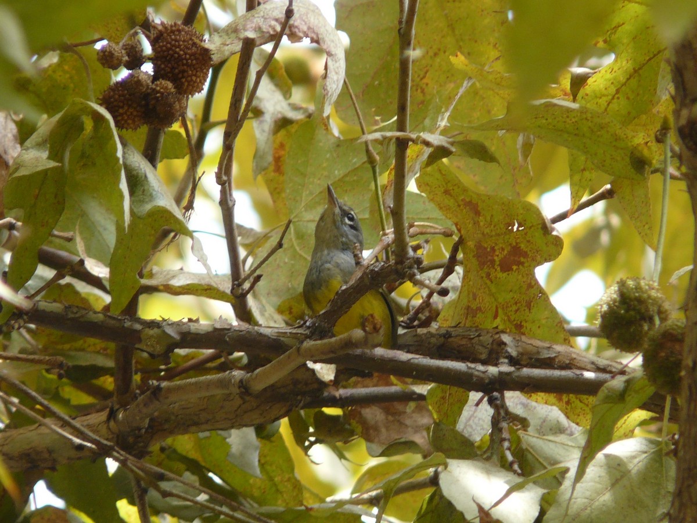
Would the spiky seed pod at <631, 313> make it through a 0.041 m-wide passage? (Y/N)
Y.
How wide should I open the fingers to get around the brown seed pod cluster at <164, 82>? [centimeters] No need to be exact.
5 cm.
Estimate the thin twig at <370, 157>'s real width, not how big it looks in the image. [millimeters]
5 mm.
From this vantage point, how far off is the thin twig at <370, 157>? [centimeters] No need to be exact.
43 cm.
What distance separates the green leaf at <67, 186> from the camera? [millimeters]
435 mm.
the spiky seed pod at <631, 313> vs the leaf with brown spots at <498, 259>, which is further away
The leaf with brown spots.
